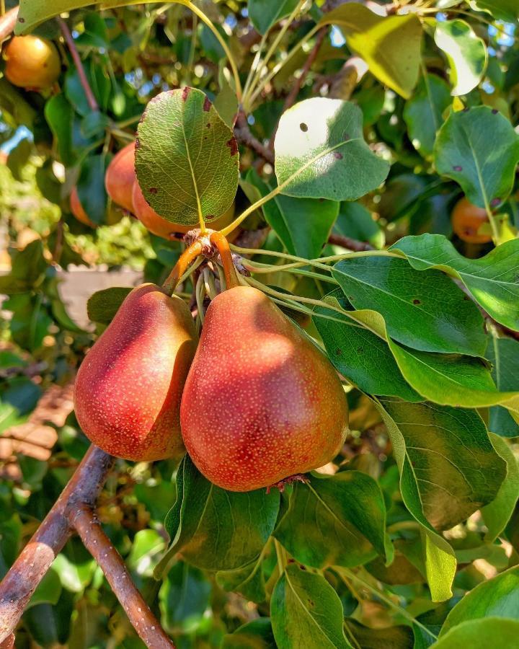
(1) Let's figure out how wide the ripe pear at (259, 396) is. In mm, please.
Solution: 75
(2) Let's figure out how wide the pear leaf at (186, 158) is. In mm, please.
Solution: 42
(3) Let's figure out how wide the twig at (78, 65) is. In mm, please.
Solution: 5
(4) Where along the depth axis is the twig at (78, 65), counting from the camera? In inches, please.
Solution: 21.0
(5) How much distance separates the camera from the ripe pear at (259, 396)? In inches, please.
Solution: 11.5
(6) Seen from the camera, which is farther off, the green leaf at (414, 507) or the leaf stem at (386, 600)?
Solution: leaf stem
